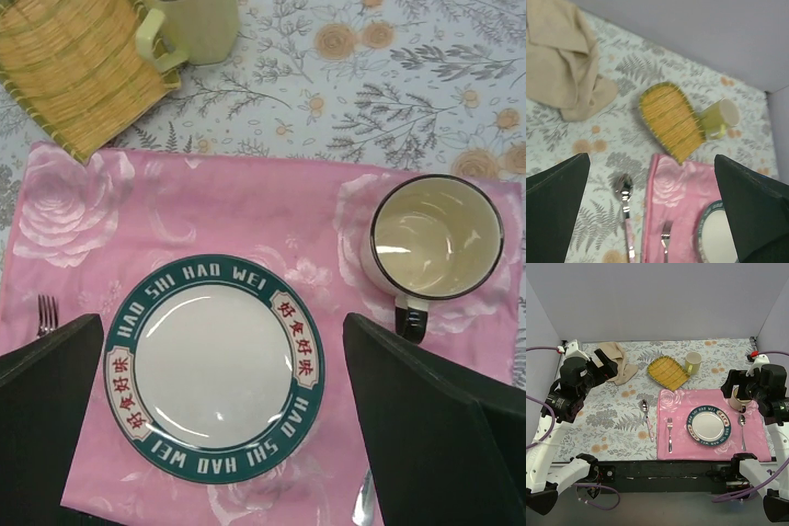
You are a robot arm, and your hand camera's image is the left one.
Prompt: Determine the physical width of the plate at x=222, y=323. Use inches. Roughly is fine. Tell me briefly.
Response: 8 in

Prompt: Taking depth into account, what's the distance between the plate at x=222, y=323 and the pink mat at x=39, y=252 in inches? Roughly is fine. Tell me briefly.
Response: 8 in

